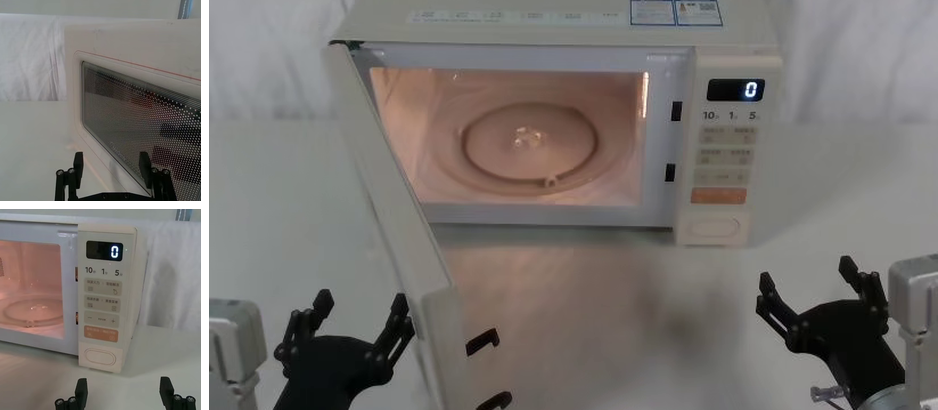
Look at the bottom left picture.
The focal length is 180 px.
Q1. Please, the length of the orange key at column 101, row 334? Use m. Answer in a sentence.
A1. I make the orange key at column 101, row 334 about 0.059 m.

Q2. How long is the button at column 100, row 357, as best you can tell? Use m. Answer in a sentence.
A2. It measures roughly 0.056 m.

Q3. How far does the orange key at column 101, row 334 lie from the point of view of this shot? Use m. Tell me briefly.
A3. Around 0.306 m.

